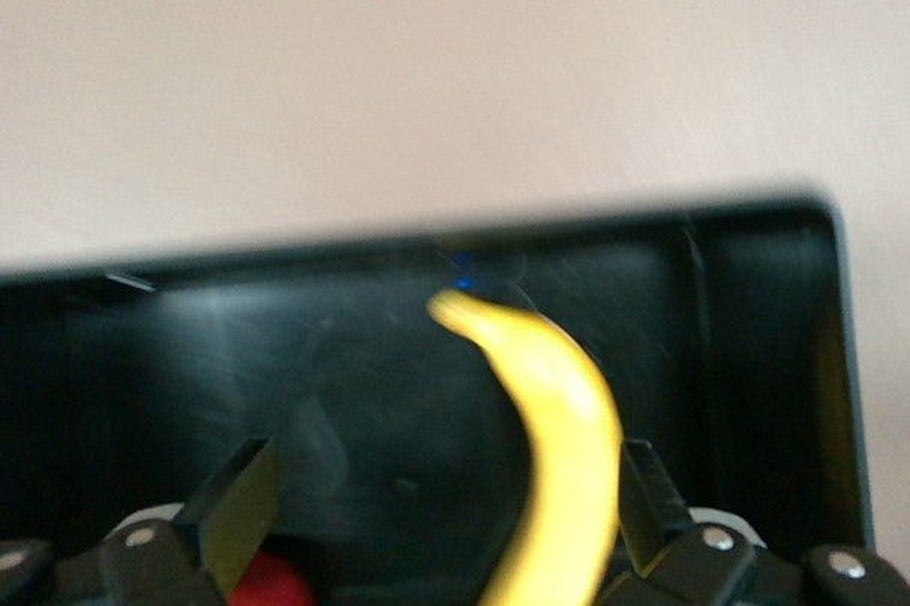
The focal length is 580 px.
Prompt: I need to center on the banana. Shift left or right?
Response: right

Prompt: camera image wise should i go up or down to be aiming at the banana
Response: down

Prompt: Along the gripper's axis, how far is the banana ahead of the jaws? [centimetres] A rough figure will do.
Response: 4 centimeters

